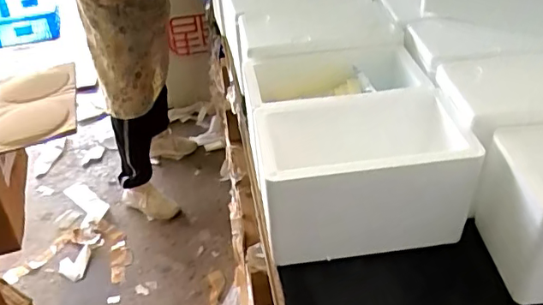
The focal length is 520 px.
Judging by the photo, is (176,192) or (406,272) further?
(176,192)

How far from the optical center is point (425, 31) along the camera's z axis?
32.17 inches

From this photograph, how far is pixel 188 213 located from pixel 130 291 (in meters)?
0.36

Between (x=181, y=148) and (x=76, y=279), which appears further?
(x=181, y=148)

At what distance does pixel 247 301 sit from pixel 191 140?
1.46m

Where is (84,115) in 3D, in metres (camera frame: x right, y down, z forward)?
(-0.913, -0.182, 2.559)

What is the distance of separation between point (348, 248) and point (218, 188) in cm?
137.1

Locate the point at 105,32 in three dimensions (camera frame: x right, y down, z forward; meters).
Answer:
(-0.553, -0.401, 1.750)

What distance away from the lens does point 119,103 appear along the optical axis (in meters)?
1.76

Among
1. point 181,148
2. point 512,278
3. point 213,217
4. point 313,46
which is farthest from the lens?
point 181,148

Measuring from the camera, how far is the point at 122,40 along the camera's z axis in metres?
1.77

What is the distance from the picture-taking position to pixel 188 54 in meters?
2.40

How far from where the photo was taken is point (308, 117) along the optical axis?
27.81 inches

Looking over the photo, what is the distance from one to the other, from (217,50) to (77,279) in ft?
2.92

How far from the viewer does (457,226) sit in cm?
67.1

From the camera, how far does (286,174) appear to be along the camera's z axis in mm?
590

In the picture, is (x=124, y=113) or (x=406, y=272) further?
(x=124, y=113)

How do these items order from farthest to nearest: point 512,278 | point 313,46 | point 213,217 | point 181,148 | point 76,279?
point 181,148 > point 213,217 > point 76,279 > point 313,46 > point 512,278

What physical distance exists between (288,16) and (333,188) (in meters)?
0.54

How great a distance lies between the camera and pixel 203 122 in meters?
2.37

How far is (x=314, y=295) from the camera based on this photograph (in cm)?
64.4

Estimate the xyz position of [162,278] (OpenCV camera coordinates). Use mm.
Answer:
(-347, 401, 1667)

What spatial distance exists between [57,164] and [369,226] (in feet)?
5.94
